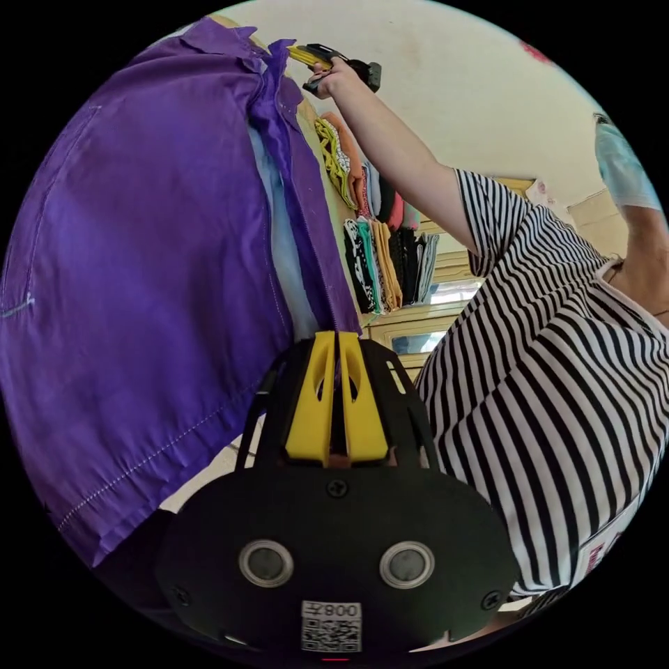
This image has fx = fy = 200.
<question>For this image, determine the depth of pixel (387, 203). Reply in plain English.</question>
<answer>Depth: 86.3 cm.</answer>
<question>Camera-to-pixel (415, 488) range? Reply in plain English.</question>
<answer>Its depth is about 4.5 cm.</answer>
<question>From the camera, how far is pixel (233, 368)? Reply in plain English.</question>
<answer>Roughly 13.5 cm from the viewpoint.</answer>
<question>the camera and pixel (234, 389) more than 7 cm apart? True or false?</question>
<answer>True</answer>
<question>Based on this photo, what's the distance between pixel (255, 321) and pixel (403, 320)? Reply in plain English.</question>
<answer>Close to 141.5 cm.</answer>
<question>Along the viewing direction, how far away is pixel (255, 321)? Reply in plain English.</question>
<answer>That's 16.7 cm.</answer>
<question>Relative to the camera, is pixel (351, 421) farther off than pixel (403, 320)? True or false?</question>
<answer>False</answer>
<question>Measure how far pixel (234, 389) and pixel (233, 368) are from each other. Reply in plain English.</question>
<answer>They're about 1.6 cm apart.</answer>
